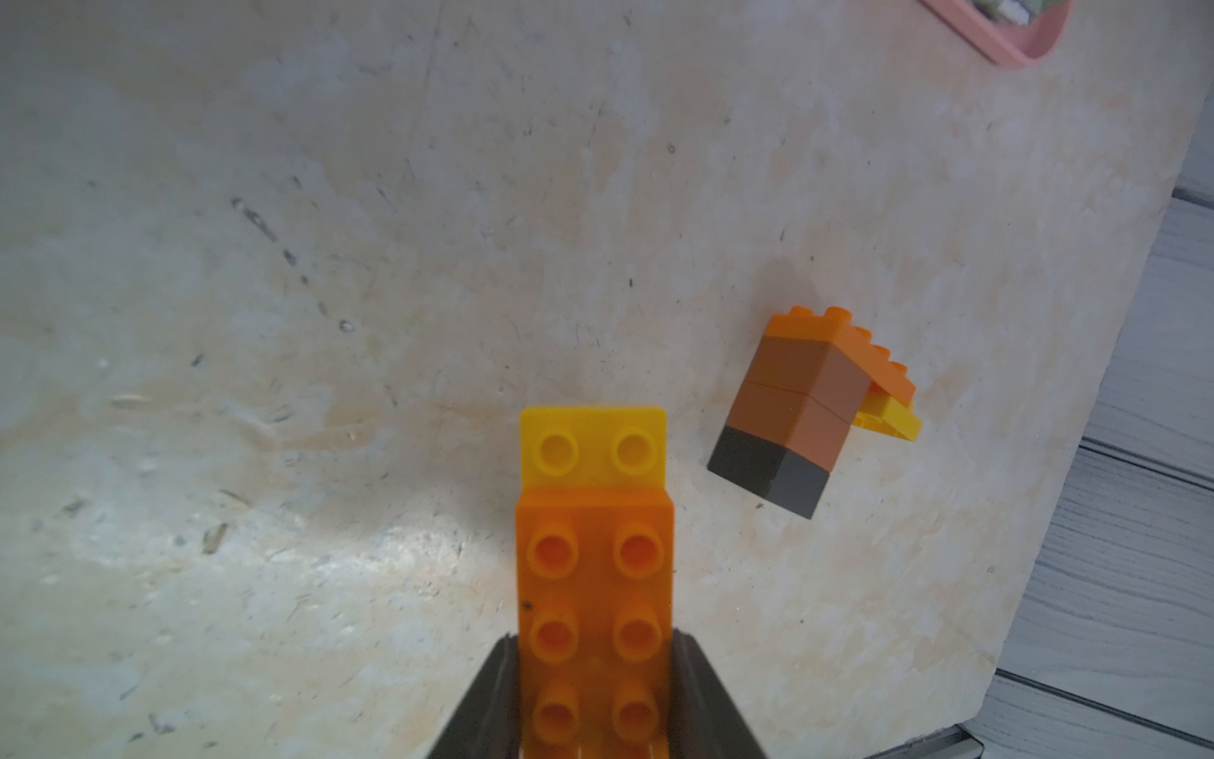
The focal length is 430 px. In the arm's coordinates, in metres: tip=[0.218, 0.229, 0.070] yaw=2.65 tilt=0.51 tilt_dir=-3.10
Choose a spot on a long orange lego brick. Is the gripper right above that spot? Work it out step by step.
Long orange lego brick: at (594, 592)
Going straight down, the gripper lands at: (601, 644)
Gap right in the image ≈ -0.007 m
Gap up in the image ≈ 0.021 m
Image right, in the arm's axes = (cos(yaw), sin(yaw)) = (cos(2.65), sin(2.65)) = (-0.882, 0.472)
Image up, in the arm's axes = (-sin(yaw), cos(yaw)) = (-0.472, -0.882)
Move = gap right × image right + gap up × image up = -0.007 × (-0.882, 0.472) + 0.021 × (-0.472, -0.882) = (-0.004, -0.022) m
New position = tip + move = (0.218, 0.229) + (-0.004, -0.022) = (0.214, 0.207) m
Length of the move = √((-0.004)² + (-0.022)²) = 0.022 m
Lined up (within 0.02 m)? 0.022 ≥ 0.02, so no
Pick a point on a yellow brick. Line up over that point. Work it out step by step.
Yellow brick: at (594, 446)
Going straight down, the gripper lands at: (601, 644)
Gap right in the image ≈ -0.003 m
Gap up in the image ≈ 0.045 m
Image right, in the arm's axes = (cos(yaw), sin(yaw)) = (cos(2.65), sin(2.65)) = (-0.882, 0.472)
Image up, in the arm's axes = (-sin(yaw), cos(yaw)) = (-0.472, -0.882)
Move = gap right × image right + gap up × image up = -0.003 × (-0.882, 0.472) + 0.045 × (-0.472, -0.882) = (-0.019, -0.041) m
New position = tip + move = (0.218, 0.229) + (-0.019, -0.041) = (0.199, 0.188) m
Length of the move = √((-0.019)² + (-0.041)²) = 0.045 m
Lined up to begin with (within 0.02 m)? 0.045 ≥ 0.02, so no
